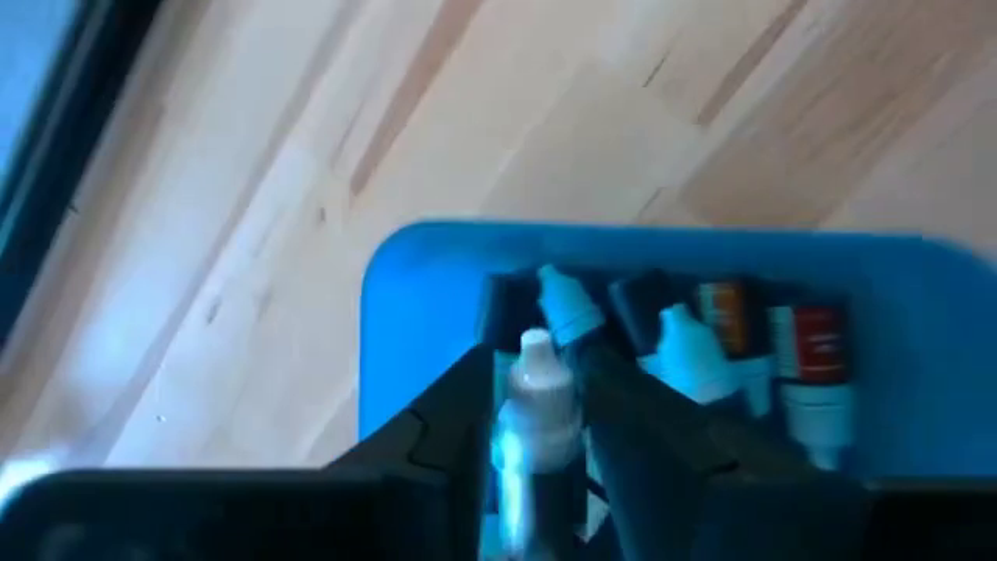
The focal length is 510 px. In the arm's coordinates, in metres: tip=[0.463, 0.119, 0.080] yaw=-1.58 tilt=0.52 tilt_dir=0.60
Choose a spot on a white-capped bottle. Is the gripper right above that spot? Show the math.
White-capped bottle: at (541, 391)
Going straight down, the gripper lands at: (548, 372)
Gap right in the picture ≈ 0.000 m
Gap up in the picture ≈ -0.004 m
Picture right, in the arm's axes = (cos(yaw), sin(yaw)) = (cos(-1.58), sin(-1.58)) = (-0.009, -1.000)
Picture up, in the arm's axes = (-sin(yaw), cos(yaw)) = (1.000, -0.009)
Move = gap right × picture right + gap up × picture up = 0.000 × (-0.009, -1.000) + (-0.004) × (1.000, -0.009) = (-0.004, 0.000) m
New position = tip + move = (0.463, 0.119) + (-0.004, 0.000) = (0.459, 0.119) m
Distance to move = √((-0.004)² + 0.000²) = 0.004 m
Lined up (within 0.02 m)? 0.004 < 0.02, so yes
